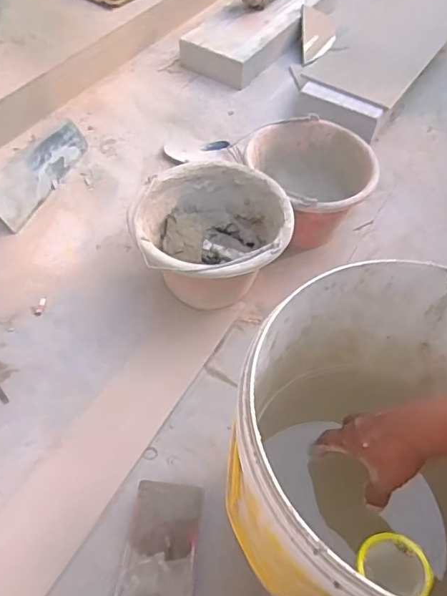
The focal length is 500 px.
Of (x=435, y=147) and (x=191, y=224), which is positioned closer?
(x=191, y=224)

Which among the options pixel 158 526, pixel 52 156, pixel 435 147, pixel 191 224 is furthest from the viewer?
pixel 435 147

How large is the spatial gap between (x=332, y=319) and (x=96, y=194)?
26.00 inches

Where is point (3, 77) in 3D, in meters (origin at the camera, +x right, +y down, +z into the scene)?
(-0.476, -0.477, 1.079)

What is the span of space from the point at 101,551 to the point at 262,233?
0.54 metres

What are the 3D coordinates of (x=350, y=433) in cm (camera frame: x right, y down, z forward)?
(12.2, 12.9, 47.2)

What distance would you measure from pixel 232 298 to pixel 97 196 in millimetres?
384

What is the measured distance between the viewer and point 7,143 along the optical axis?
108.7 centimetres

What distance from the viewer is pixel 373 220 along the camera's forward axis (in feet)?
3.31

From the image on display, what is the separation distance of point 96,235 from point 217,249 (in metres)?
0.27

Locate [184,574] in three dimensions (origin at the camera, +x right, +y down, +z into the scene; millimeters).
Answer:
(-49, 341, 608)

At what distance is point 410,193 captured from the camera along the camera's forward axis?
41.78 inches

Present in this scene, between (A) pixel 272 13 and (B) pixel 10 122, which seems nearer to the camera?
(B) pixel 10 122

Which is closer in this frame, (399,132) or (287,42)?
(399,132)

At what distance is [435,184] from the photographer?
1080 millimetres

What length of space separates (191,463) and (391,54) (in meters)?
1.15

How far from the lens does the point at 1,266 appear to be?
2.949 feet

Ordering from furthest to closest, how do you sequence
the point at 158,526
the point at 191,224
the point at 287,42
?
1. the point at 287,42
2. the point at 191,224
3. the point at 158,526

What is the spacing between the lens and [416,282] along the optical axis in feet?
1.62

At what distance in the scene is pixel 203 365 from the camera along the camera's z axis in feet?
2.61

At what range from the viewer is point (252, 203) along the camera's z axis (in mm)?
849

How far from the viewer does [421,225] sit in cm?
101.1

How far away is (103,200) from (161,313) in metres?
0.31
